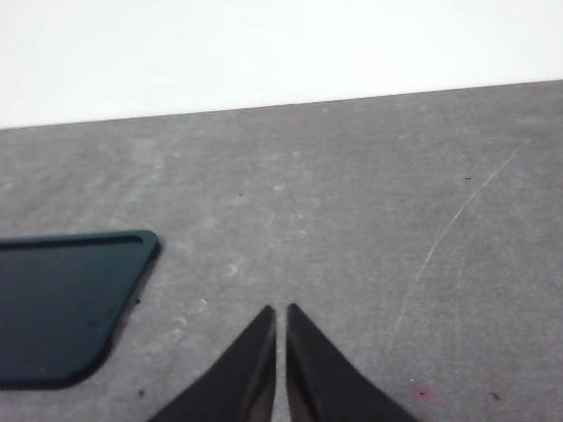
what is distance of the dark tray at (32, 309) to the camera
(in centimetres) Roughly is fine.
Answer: about 34 centimetres
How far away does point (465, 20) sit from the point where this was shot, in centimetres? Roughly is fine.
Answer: about 64 centimetres
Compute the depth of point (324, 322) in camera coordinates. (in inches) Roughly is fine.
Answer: about 12 inches
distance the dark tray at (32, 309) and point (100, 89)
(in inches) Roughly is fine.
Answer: about 19 inches
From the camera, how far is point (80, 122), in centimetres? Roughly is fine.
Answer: about 74 centimetres
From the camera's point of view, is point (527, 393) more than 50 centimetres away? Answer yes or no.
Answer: no
